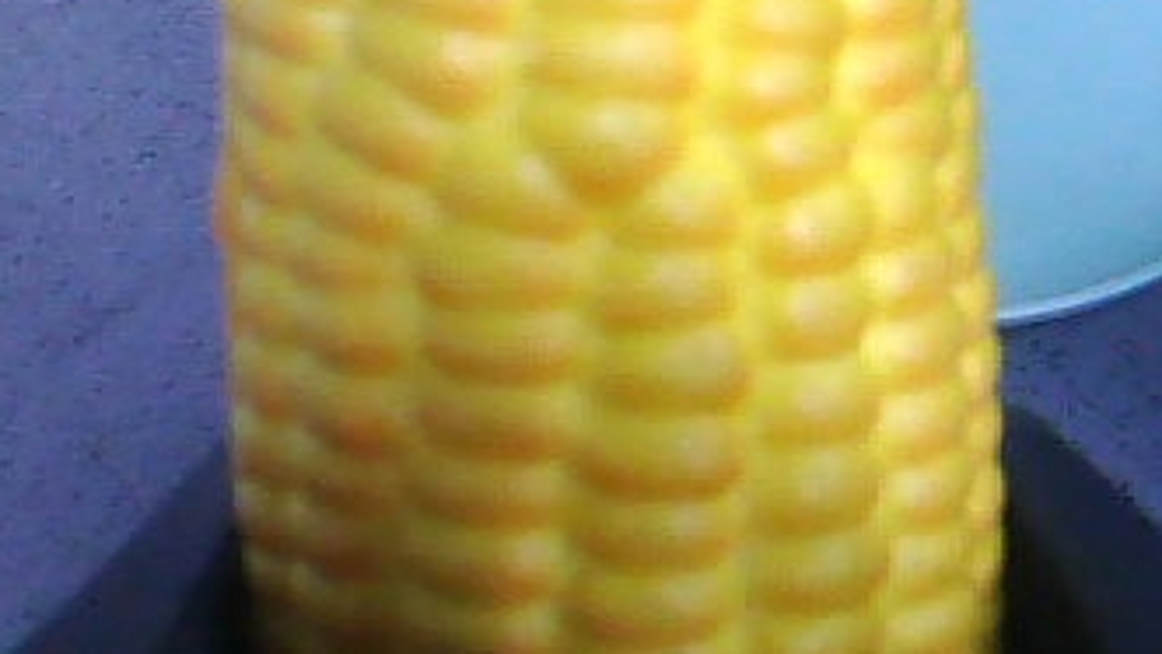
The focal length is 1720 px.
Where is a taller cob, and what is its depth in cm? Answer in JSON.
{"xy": [610, 295], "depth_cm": 8.6}
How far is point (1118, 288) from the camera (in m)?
0.385
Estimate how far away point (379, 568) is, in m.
0.091
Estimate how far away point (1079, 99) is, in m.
0.441
